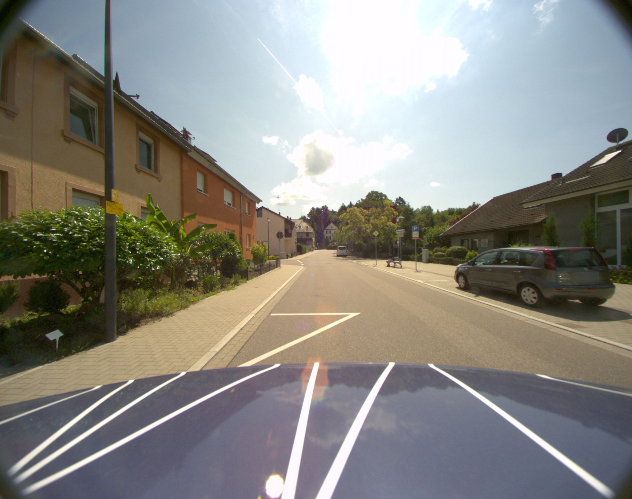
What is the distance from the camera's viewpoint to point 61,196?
19.6ft

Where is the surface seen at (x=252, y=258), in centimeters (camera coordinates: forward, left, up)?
(2082, 605, -57)

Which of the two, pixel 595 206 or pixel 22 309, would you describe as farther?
pixel 595 206

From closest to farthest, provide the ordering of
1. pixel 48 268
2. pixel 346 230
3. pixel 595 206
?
pixel 48 268
pixel 595 206
pixel 346 230

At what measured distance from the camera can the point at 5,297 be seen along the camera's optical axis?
4.27 metres

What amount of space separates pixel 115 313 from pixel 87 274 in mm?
2085

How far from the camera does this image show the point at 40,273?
130 inches

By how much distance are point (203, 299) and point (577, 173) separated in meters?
23.5

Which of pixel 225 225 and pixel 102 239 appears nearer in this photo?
pixel 102 239

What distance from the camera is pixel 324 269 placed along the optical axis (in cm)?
1922

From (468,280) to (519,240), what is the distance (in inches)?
638

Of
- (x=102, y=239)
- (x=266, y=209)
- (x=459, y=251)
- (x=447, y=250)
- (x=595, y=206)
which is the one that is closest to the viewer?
(x=102, y=239)

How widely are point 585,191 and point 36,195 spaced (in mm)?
21982

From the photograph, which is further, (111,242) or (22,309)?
(22,309)

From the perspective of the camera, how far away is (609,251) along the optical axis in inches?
464

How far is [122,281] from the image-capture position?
184 inches

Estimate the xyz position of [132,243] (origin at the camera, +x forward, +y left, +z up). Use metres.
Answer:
(4.28, 3.55, 0.16)

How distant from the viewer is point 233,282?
9.70 metres

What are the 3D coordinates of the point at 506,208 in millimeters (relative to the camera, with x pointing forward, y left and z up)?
(21595, -18376, 4259)

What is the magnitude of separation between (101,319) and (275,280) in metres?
8.25

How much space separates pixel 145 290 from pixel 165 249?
319 centimetres

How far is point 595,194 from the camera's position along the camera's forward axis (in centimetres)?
1146

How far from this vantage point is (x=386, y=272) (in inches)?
651
